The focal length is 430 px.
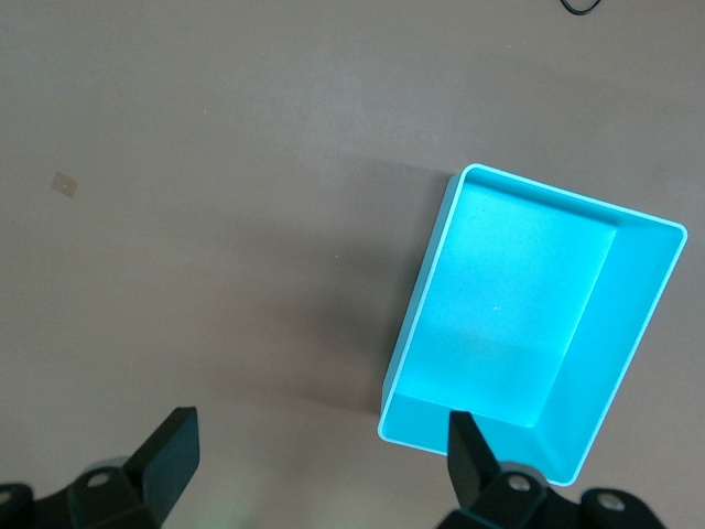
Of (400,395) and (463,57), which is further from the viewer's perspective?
(400,395)

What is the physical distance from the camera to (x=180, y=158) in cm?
51.8

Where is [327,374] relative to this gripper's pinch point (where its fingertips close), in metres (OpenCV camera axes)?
(-0.026, 0.085, 0.410)

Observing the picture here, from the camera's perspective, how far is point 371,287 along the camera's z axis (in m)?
0.547

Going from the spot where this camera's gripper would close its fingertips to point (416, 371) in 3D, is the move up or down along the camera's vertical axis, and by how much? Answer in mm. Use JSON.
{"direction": "down", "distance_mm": 81}

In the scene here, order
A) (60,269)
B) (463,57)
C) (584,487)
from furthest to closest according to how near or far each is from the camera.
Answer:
(584,487) > (60,269) > (463,57)

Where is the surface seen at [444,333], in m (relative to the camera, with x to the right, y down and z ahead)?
(0.116, 0.088, 0.557)

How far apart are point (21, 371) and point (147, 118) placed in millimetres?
392

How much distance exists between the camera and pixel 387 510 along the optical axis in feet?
2.025

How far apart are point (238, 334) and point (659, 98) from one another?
0.589 metres

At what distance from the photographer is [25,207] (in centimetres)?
53.3

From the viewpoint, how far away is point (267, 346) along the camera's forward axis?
566 mm

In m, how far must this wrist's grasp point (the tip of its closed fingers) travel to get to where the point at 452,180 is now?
0.387

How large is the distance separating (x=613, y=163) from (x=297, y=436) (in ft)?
1.770

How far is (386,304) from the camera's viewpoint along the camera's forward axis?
1.808 feet

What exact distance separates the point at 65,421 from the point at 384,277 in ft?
1.623

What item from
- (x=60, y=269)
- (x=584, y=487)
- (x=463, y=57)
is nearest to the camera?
(x=463, y=57)

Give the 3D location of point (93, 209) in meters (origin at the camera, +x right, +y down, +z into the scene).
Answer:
(-0.330, -0.071, 0.533)

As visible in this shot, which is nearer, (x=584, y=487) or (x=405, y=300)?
(x=405, y=300)

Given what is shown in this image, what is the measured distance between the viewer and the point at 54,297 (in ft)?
1.829

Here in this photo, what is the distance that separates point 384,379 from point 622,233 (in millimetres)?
346

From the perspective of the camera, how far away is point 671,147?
504 mm

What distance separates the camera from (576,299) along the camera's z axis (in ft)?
1.779

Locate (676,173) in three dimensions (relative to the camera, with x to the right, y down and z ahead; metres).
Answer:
(0.389, -0.112, 0.510)

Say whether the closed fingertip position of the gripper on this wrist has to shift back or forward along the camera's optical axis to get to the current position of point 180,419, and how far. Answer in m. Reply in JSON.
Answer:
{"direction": "back", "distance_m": 0.026}

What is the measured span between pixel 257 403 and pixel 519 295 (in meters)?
0.378
